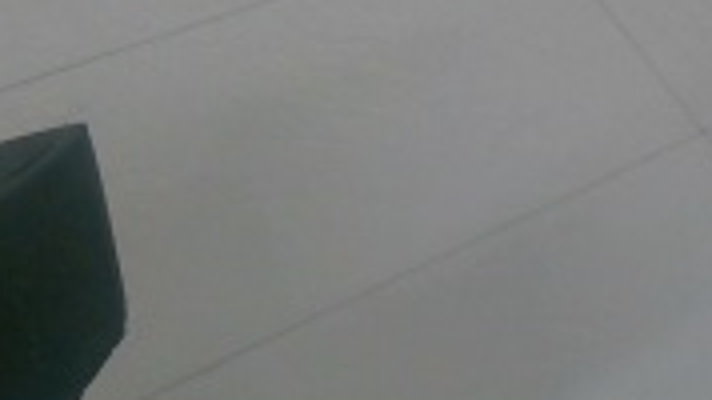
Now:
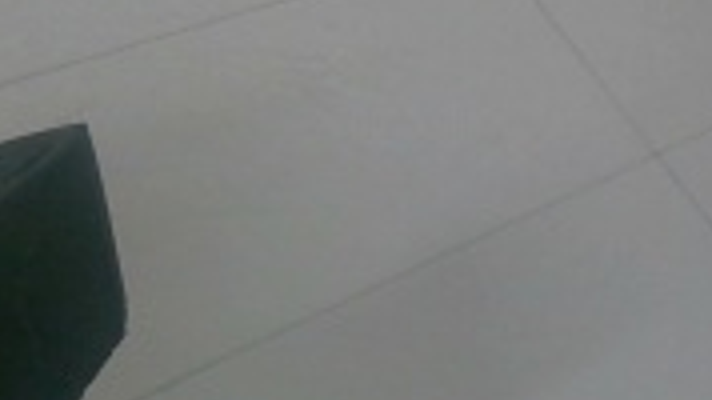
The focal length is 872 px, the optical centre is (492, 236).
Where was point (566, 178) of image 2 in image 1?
[608, 156]
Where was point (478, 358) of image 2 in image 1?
[517, 340]
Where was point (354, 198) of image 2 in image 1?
[393, 179]
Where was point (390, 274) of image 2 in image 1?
[428, 255]
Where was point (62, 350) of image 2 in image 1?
on the gripper
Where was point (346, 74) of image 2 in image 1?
[386, 55]
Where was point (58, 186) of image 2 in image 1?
on the gripper
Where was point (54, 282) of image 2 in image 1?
on the gripper
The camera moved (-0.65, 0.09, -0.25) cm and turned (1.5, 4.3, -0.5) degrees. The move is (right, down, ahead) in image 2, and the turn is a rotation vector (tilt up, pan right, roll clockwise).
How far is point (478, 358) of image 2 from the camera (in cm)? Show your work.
In image 1: (517, 340)
Lens distortion: small
Without the rotation = (517, 340) rotated by (-1.5, -4.3, 0.5) degrees = (450, 363)
Disparity in x = 450 - 478 = -28 px
Pixels from centre = 450 - 492 = -42 px
Depth = (focal length * move right - pixels from centre * move ahead) / disparity = (872 * (-0.65) - (-42) * (-0.25)) / (-28) = (-566.8 - 10.5) / (-28) = -577.3 / (-28) = 20.6 cm
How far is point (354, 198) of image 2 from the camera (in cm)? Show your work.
In image 1: (393, 179)
Lens distortion: small
Without the rotation = (393, 179) rotated by (-1.5, -4.3, 0.5) degrees = (327, 200)
Disparity in x = 327 - 354 = -27 px
Pixels from centre = 327 - 492 = -165 px
Depth = (focal length * move right - pixels from centre * move ahead) / disparity = (872 * (-0.65) - (-165) * (-0.25)) / (-27) = (-566.8 - 41.25) / (-27) = -608.05 / (-27) = 22.5 cm
